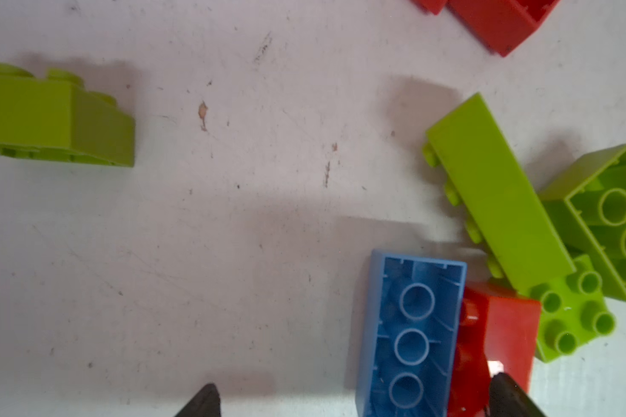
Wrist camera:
1. vertically in the picture, does the green brick at x=487, y=183 go down or up to reach the blue lego at x=416, y=286?
Down
2. Relative to the green brick at x=487, y=183, where is the red lego at x=498, y=316 along the camera's left/right, up/down and forward/back axes?
Right 0.6 cm, down 4.3 cm, forward 0.3 cm
3. Which horizontal direction should the blue lego at x=416, y=286 be moved so that it is in the centre of the image, not off to one side?
Left
